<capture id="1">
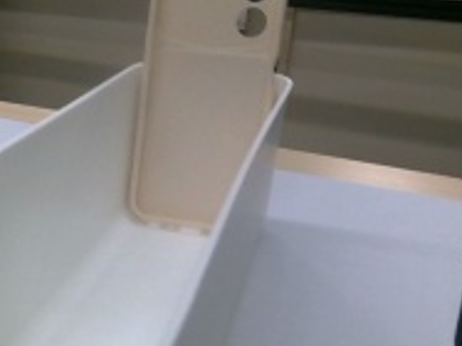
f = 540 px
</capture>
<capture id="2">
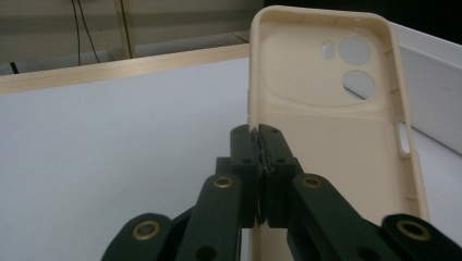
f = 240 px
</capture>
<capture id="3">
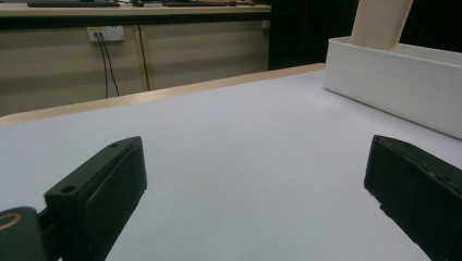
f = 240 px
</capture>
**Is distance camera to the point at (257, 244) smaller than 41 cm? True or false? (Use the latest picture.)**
True.

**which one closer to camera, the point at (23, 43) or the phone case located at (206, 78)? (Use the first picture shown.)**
The phone case located at (206, 78).

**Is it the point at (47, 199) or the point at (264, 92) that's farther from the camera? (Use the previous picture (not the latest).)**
The point at (47, 199).

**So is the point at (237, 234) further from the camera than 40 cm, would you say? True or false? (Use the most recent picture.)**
False.

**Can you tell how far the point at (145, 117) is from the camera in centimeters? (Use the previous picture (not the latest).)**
About 28.6 cm.

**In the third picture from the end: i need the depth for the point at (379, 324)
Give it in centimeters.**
About 28.4 cm.

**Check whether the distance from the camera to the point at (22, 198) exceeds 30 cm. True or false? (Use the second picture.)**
False.

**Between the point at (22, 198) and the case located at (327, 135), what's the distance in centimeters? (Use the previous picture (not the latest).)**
About 24.0 cm.

